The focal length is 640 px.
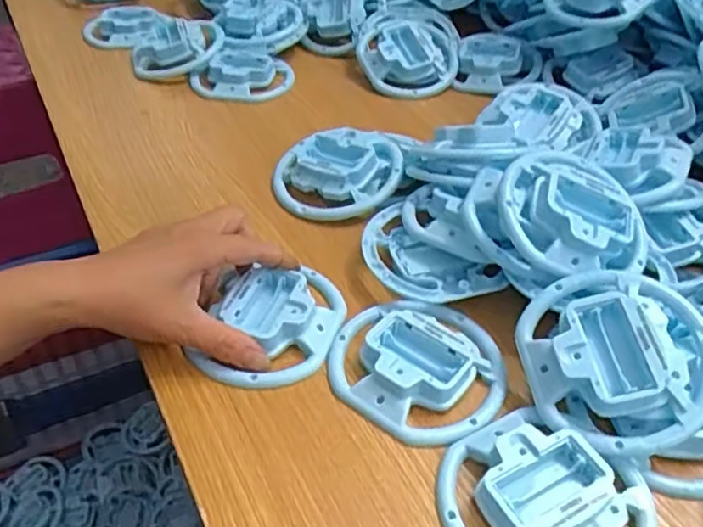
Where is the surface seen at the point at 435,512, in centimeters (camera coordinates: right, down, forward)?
(4.2, 12.4, 32.3)

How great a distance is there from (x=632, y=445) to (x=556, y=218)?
13.5 cm

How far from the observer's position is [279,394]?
375mm

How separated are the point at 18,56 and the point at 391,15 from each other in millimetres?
929

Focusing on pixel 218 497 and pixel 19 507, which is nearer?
pixel 218 497

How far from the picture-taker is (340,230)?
483 mm

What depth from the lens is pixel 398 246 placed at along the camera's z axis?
0.456 metres

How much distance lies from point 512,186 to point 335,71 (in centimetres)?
32.3

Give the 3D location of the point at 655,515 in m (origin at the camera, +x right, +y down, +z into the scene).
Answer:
(0.149, 0.124, 0.321)

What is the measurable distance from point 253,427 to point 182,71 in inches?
16.78

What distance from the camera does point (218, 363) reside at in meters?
0.377

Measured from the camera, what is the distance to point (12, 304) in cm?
33.1

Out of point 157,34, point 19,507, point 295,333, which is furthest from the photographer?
point 19,507

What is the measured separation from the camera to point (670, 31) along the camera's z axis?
597 mm

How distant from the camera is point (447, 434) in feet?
1.158

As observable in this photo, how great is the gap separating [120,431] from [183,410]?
819 millimetres

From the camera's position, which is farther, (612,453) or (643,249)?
(643,249)

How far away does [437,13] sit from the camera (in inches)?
27.61

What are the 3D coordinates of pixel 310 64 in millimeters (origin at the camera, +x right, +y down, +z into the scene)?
(-44, -213, 681)

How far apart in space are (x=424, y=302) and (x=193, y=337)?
14.8 centimetres

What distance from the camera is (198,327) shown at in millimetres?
368

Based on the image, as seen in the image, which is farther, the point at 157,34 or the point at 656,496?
the point at 157,34

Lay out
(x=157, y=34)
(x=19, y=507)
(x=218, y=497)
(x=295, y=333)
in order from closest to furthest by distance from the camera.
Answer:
1. (x=218, y=497)
2. (x=295, y=333)
3. (x=157, y=34)
4. (x=19, y=507)
